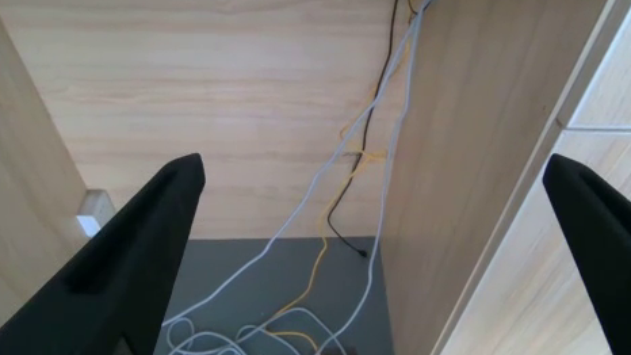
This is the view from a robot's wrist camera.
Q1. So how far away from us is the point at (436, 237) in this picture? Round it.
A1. Depth: 72 cm.

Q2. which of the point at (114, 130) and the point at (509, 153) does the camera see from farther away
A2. It would be the point at (114, 130).

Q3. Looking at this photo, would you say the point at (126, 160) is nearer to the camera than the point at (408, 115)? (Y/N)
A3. N.

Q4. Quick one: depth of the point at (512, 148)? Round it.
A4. 46 cm or so.

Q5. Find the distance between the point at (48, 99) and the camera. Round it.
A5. 95 cm from the camera.

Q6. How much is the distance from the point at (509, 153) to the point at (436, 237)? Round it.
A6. 28 cm or so.

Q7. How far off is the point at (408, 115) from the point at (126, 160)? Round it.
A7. approx 64 cm

